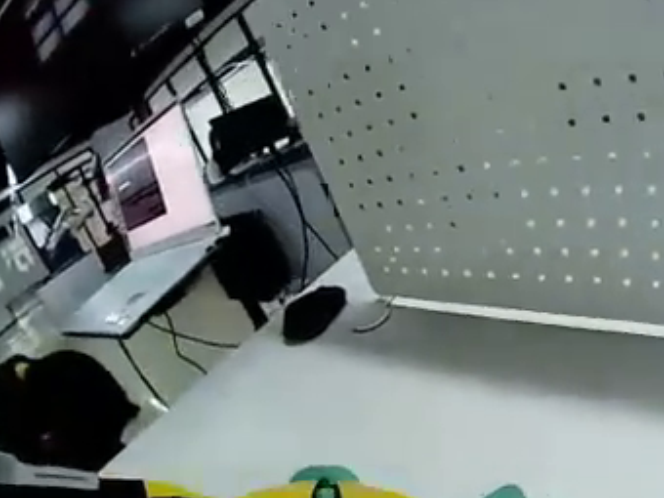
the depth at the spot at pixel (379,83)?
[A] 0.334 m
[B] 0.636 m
[A] 0.334 m
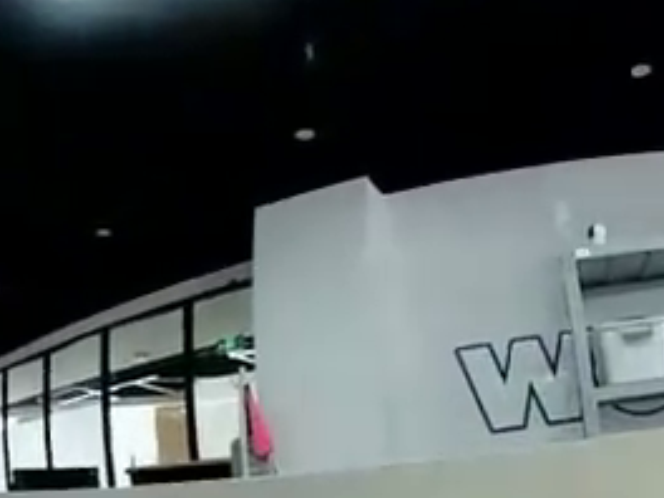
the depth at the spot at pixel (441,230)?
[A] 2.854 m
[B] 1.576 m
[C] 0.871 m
[A] 2.854 m
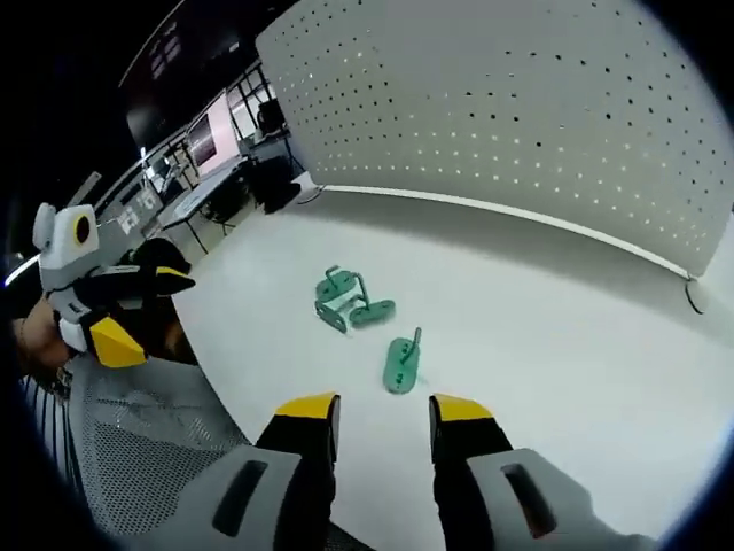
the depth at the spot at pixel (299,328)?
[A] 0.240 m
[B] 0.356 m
[A] 0.240 m
